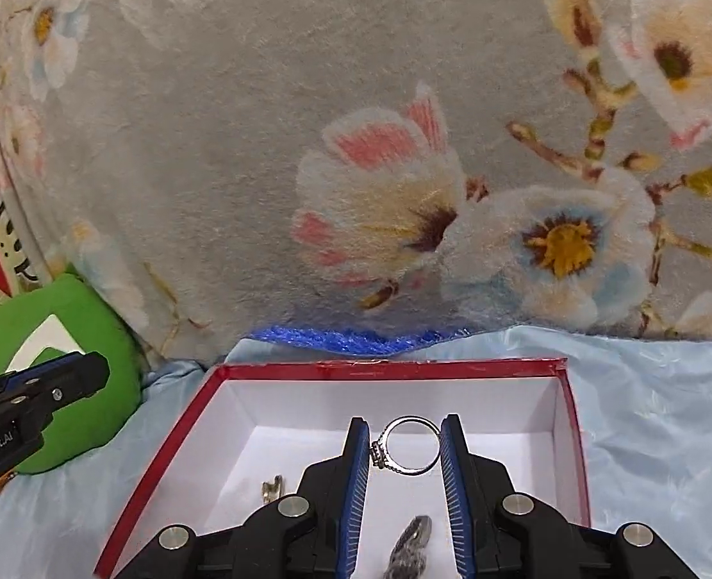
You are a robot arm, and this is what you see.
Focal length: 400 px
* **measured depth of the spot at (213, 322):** 504 mm
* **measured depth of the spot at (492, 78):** 256 mm
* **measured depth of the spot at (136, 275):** 488 mm
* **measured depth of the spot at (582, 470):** 187 mm
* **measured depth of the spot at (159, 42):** 295 mm
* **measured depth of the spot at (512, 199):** 313 mm
